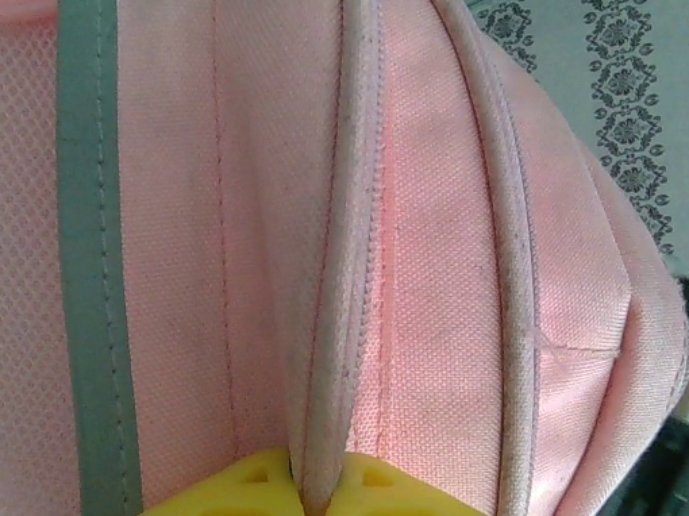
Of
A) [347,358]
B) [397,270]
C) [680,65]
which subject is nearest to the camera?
[347,358]

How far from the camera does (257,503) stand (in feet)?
0.230

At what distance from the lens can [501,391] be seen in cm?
11.2

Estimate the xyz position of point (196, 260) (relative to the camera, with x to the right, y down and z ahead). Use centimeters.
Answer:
(-2.7, 0.0, 9.7)

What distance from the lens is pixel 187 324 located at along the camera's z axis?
9.6 centimetres

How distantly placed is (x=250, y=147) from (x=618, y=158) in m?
0.712

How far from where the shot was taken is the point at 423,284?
108 millimetres

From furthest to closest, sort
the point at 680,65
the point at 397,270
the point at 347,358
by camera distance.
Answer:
the point at 680,65, the point at 397,270, the point at 347,358

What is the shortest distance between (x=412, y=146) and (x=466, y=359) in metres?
0.045

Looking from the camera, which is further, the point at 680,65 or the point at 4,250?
the point at 680,65

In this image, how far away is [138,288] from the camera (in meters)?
0.093

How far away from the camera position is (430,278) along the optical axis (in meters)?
0.108

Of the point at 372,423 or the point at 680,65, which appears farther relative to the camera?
the point at 680,65

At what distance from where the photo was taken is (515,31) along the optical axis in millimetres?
774

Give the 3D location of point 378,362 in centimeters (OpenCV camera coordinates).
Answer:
(0.7, 2.0, 10.2)

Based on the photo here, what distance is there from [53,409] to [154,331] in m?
0.024

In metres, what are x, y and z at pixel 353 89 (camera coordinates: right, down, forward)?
(0.001, -0.027, 0.087)

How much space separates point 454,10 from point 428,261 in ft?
0.187

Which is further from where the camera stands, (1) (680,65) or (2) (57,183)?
(1) (680,65)

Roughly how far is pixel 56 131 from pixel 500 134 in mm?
88

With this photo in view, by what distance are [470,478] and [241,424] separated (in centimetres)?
4.9

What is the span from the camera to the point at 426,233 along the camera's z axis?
0.108m

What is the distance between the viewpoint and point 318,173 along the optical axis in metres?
0.087
